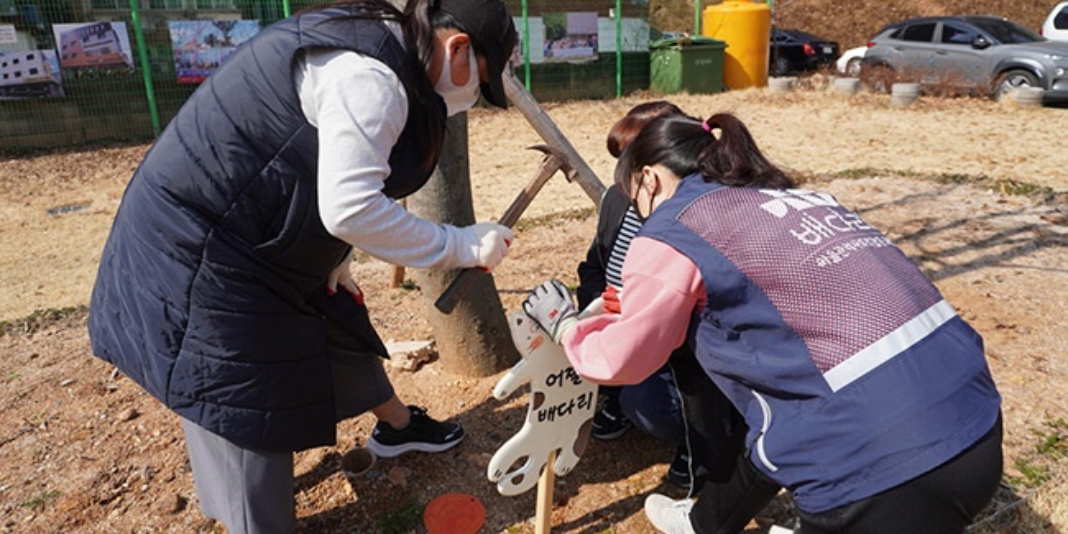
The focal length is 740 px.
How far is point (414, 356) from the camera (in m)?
3.100
